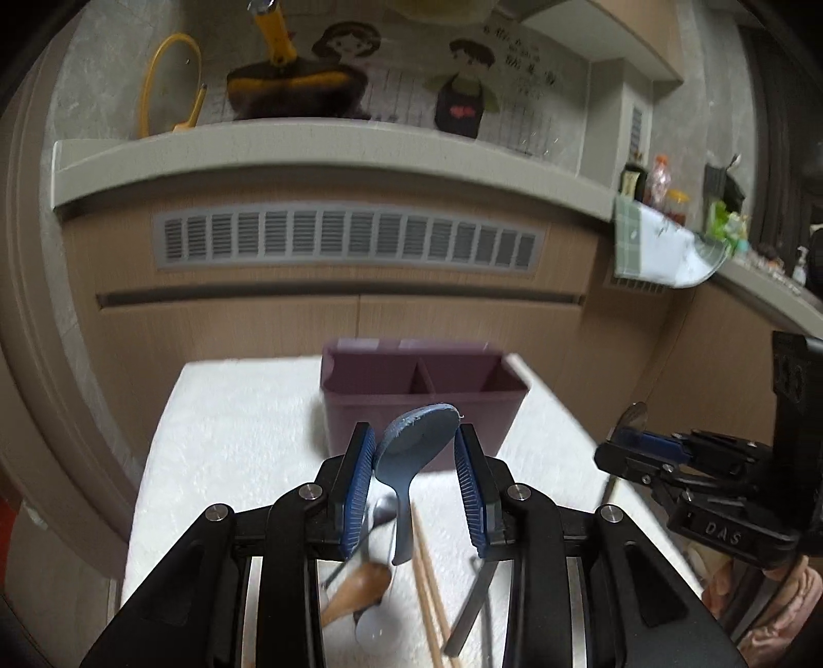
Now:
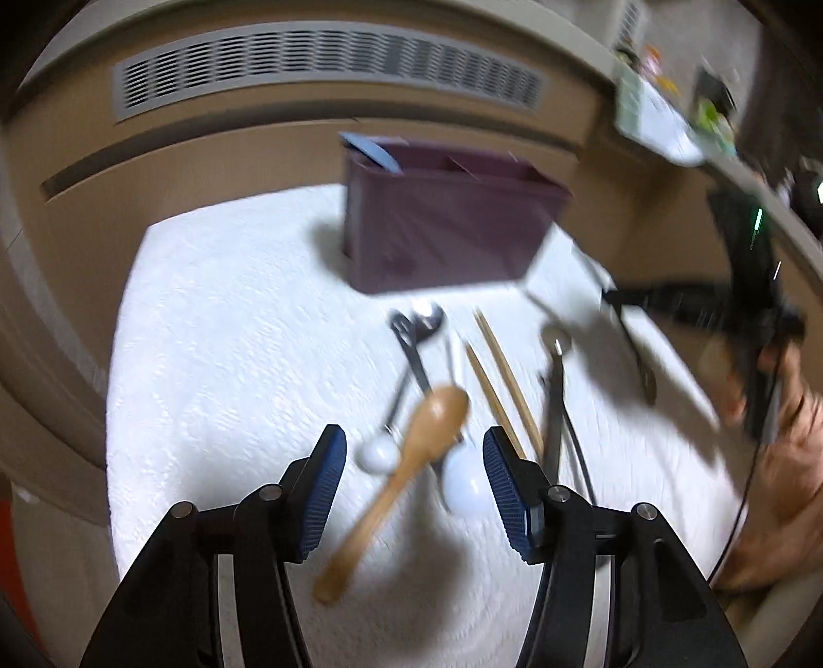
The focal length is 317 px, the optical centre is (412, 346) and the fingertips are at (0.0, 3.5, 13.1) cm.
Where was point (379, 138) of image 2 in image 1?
[356, 342]
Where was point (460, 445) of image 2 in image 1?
[376, 606]
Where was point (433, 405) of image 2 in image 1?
[360, 577]
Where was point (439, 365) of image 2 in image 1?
[382, 546]
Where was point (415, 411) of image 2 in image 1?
[347, 577]
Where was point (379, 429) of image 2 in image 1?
[322, 583]
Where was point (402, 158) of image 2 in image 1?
[369, 371]
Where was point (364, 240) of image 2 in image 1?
[333, 442]
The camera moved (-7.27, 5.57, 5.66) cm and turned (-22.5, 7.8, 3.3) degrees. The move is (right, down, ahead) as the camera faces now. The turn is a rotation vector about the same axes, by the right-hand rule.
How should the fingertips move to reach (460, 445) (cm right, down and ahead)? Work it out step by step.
Match in image 1: (376, 606)
Lens distortion: large, but it has little effect on this depth
With the camera's turn undone = (376, 606) rotated by (22.5, -7.8, -3.3) degrees = (352, 447)
Shift in x = 352 - 460 = -108 px
Pixels from centre = 352 - 412 = -60 px
Depth = (focal length * move right - pixels from centre * move ahead) / shift = (317 * (-7.27) - (-60) * 5.66) / (-108) = (-2304.59 - (-339.6)) / (-108) = -1964.99 / (-108) = 18.2 cm
Right of the camera: about 2.9 cm
Down from the camera: about 5.9 cm
Offset = (right, down, depth) - fingertips = (2.9, 5.9, 18.2) - (0.0, 3.5, 13.1) = (2.9, 2.4, 5.1) cm
Is that point where the fingertips would close? no
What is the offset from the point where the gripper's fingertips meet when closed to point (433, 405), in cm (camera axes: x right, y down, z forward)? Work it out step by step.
Match in image 1: (360, 577)
Lens distortion: large, but it has little effect on this depth
With the camera's turn undone = (360, 577) rotated by (22.5, -7.8, -3.3) degrees = (335, 429)
Shift in x = 335 - 433 = -98 px
Pixels from centre = 335 - 412 = -77 px
Depth = (focal length * move right - pixels from centre * move ahead) / shift = (317 * (-7.27) - (-77) * 5.66) / (-98) = (-2304.59 - (-435.82)) / (-98) = -1868.77 / (-98) = 19.1 cm
Right of the camera = (x - centre x) * depth / focal length = (433 - 412) * 19.1 / 317 = 1.3 cm
Down from the camera = (y - centre y) * depth / focal length = (405 - 346) * 19.1 / 317 = 3.6 cm
Offset = (right, down, depth) - fingertips = (1.3, 3.6, 19.1) - (0.0, 3.5, 13.1) = (1.3, 0.1, 6.0) cm
Is that point where the fingertips would close? no
